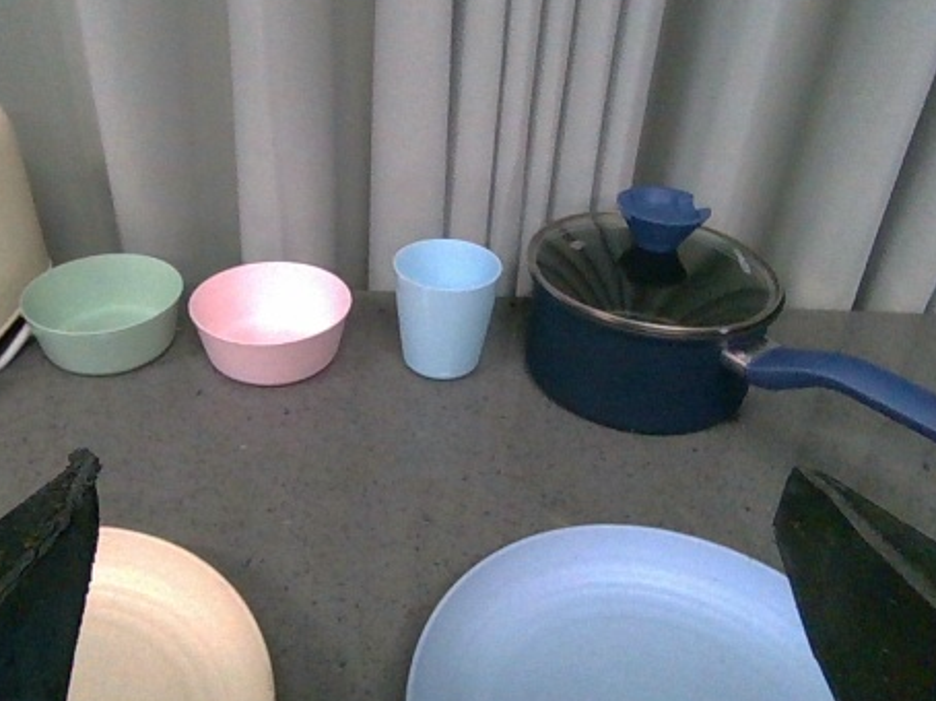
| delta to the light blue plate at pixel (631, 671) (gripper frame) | right by 11.8 cm; down by 27.1 cm; forward by 17.1 cm |
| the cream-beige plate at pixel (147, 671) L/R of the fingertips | left |
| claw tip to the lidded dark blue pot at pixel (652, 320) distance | 43.4 cm |
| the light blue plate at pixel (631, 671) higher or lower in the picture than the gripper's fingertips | lower |
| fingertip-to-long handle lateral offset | right by 26.9 cm |
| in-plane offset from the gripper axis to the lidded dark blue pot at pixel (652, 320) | right by 16.7 cm; down by 18.8 cm |
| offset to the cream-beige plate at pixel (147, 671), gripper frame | left by 10.8 cm; down by 26.2 cm; forward by 16.4 cm |
